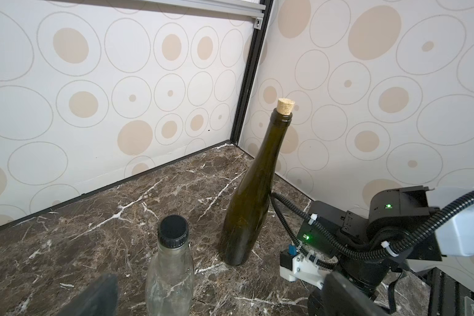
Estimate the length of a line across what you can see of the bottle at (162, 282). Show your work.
Actual size: about 5.3 cm
Edges: (146, 281), (193, 285)
Apparent size = sqrt((193 - 146)^2 + (285 - 281)^2) = 47 px
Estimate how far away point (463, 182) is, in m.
0.466
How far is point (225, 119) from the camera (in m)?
0.828
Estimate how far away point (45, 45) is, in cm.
37.3
